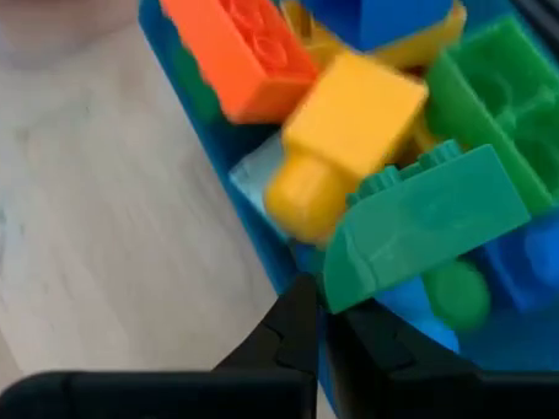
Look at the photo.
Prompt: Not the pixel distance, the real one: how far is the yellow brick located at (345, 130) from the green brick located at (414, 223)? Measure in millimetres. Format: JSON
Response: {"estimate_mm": 46}

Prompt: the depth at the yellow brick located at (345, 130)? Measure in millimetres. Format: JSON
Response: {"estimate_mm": 118}

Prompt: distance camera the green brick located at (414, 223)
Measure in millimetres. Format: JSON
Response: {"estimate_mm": 83}

